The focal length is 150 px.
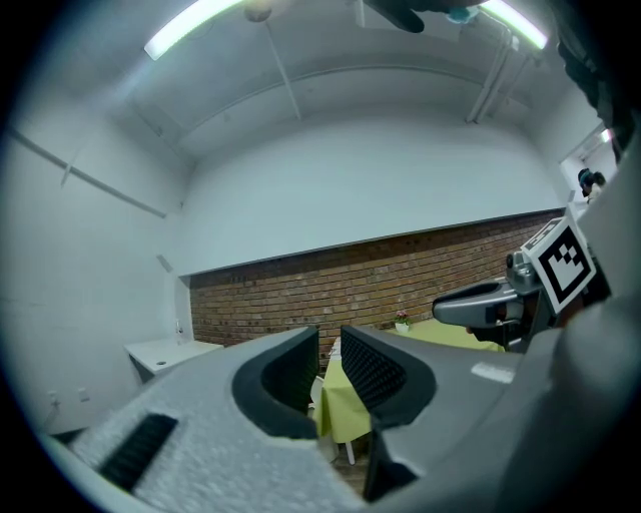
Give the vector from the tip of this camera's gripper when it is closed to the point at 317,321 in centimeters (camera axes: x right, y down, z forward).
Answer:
(-5.7, 46.4, 100.1)

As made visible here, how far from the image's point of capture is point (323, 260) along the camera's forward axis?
1204 millimetres

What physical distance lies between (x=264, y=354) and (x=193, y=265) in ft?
5.79

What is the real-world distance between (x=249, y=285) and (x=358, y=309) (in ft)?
3.12

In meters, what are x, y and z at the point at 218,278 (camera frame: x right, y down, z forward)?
(-1.072, 0.240, 1.346)

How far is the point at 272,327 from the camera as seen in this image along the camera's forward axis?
1.16m

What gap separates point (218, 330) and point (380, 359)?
5.692ft

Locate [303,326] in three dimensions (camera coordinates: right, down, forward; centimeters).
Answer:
(-16.1, 56.7, 112.0)

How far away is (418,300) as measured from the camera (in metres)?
1.01

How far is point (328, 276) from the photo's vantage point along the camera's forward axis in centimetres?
117.2

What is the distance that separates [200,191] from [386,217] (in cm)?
204.6

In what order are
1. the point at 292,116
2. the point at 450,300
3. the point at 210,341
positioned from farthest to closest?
the point at 292,116 → the point at 210,341 → the point at 450,300

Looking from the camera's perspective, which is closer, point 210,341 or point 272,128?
point 210,341

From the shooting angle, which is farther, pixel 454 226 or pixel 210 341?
pixel 210 341

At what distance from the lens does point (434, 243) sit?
107.4cm

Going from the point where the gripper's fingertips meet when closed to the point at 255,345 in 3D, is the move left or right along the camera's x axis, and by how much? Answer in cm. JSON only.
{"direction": "left", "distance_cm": 4.8}

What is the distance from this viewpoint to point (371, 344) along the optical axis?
81mm

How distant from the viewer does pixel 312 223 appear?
1.12 meters

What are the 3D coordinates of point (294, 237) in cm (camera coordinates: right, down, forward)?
(-22.2, -12.5, 112.4)

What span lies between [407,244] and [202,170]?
8.332 ft

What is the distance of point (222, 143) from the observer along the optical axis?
60.70 inches

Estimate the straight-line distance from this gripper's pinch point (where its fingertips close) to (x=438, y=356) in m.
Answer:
0.07

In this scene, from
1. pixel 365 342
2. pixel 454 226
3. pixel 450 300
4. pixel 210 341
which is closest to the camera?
pixel 365 342

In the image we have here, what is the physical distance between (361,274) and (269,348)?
3.631 ft

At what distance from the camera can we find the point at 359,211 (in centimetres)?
108.0

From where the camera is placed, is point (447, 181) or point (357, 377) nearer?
point (357, 377)

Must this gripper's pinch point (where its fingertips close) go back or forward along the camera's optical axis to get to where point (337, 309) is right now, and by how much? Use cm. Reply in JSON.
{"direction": "forward", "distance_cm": 99.7}
